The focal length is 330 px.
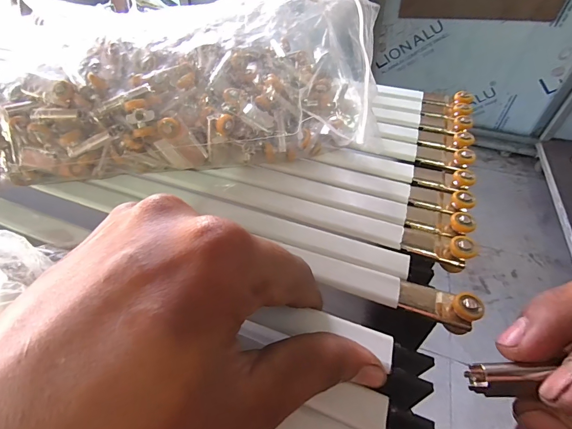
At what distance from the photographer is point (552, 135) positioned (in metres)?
1.611

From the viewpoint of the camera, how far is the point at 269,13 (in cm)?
19.1

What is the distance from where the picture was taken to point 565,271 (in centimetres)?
137.4

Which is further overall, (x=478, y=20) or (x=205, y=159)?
(x=478, y=20)

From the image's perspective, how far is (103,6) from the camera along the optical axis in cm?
183.0

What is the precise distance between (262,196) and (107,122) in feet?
0.334

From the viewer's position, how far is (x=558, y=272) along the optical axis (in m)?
1.377

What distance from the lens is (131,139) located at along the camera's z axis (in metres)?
0.190

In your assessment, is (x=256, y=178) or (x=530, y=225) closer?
(x=256, y=178)

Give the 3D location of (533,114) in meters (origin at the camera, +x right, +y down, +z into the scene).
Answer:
(1.146, -0.476, 1.623)

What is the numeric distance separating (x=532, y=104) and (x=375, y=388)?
1.912m

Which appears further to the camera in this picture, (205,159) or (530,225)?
(530,225)

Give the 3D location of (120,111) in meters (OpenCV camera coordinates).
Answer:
(-0.096, -0.059, 0.180)

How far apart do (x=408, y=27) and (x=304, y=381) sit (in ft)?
5.761

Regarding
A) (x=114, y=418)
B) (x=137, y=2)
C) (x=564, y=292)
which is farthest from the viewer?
(x=137, y=2)

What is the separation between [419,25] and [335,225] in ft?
5.449

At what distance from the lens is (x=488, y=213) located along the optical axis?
1.536m

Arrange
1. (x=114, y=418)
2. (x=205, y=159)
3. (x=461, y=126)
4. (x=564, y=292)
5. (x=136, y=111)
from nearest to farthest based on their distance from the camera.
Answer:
1. (x=114, y=418)
2. (x=564, y=292)
3. (x=136, y=111)
4. (x=205, y=159)
5. (x=461, y=126)

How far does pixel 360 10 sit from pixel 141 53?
0.141 meters

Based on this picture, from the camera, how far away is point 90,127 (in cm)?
18.4

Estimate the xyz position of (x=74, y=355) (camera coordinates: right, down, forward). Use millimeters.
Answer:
(-54, 36, 84)

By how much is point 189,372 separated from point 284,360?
4.2 centimetres

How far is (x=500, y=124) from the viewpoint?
1.734 meters
